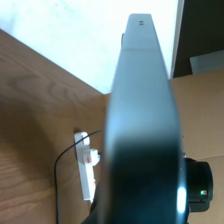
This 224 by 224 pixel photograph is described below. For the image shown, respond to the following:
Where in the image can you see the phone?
[141, 112]

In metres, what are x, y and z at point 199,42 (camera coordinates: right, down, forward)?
(0.489, -0.389, 1.081)

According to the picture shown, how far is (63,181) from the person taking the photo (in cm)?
54.1

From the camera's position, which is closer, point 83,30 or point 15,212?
point 15,212

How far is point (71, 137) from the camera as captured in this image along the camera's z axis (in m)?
0.637

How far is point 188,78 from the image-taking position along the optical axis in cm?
95.0

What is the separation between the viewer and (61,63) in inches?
25.05

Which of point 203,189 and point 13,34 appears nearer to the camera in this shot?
point 203,189

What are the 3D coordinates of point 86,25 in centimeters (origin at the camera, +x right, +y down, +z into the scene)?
(-5.7, -19.4, 46.3)

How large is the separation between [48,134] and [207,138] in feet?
2.322

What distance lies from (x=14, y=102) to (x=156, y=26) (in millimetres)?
378

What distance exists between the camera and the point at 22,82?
0.461 m

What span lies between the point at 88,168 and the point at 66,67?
0.329 m

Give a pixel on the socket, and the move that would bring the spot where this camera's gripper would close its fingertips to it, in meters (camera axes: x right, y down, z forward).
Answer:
(85, 171), offset (-0.091, 0.149, 0.539)

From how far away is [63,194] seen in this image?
529 millimetres

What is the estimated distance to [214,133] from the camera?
0.884 m

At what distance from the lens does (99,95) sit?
1029mm

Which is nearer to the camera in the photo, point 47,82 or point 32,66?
point 32,66

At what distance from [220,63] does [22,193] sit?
43.31 inches
